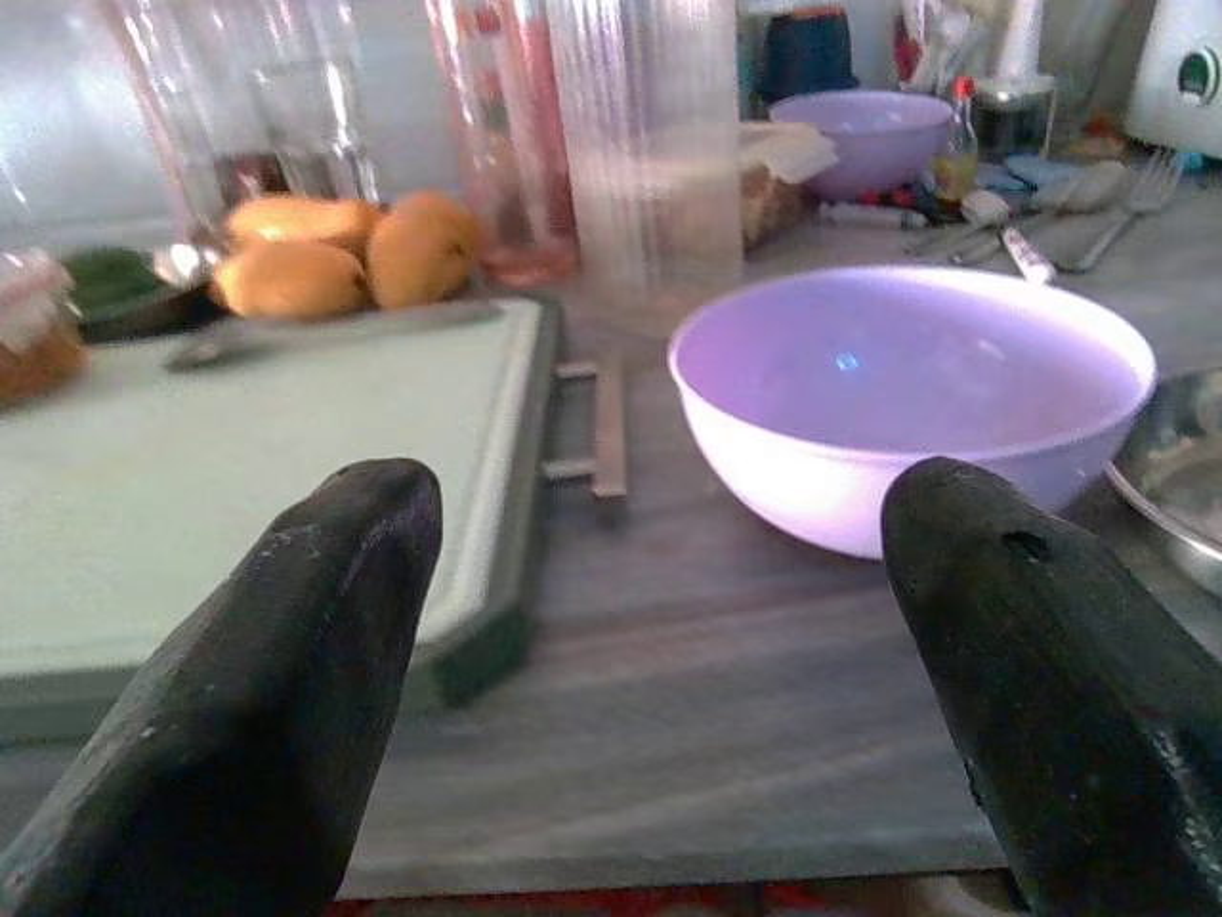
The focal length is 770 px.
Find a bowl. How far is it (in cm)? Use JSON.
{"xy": [825, 381], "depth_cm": 28.6}
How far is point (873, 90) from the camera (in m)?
0.643
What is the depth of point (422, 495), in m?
0.092
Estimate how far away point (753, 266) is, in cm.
49.8
